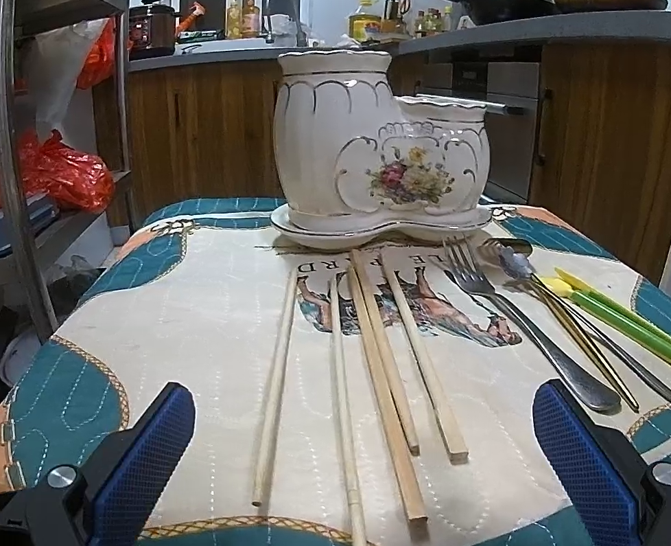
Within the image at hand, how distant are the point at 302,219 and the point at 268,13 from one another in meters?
2.108

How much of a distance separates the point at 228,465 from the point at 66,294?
1.043m

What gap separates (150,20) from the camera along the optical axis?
1.449m

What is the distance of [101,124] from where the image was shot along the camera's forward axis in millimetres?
1494

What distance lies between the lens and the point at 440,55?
3.670ft

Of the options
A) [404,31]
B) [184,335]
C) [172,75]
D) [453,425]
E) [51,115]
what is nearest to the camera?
[453,425]

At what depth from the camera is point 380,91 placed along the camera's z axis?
0.283 metres

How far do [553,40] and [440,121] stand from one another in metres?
0.550

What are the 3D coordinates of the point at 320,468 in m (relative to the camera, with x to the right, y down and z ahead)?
(-0.006, 0.072, 0.144)

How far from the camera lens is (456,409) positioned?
171 millimetres

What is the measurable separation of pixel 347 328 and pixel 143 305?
131 millimetres

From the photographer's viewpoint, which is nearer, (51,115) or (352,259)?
(352,259)

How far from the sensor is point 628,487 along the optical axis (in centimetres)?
5.9

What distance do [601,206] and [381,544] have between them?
2.163ft

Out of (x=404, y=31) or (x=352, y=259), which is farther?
(x=404, y=31)

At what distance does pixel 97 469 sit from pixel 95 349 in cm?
15.9

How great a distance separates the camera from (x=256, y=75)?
1552 mm

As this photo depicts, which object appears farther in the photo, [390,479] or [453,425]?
[453,425]

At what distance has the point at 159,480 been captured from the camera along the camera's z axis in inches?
3.45

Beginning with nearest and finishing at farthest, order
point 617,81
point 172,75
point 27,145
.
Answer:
point 617,81
point 27,145
point 172,75

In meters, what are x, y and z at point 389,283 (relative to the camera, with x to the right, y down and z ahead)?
(0.036, 0.007, 0.279)

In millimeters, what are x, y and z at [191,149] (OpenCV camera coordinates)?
(-600, -506, 1625)

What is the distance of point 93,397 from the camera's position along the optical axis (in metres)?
0.171
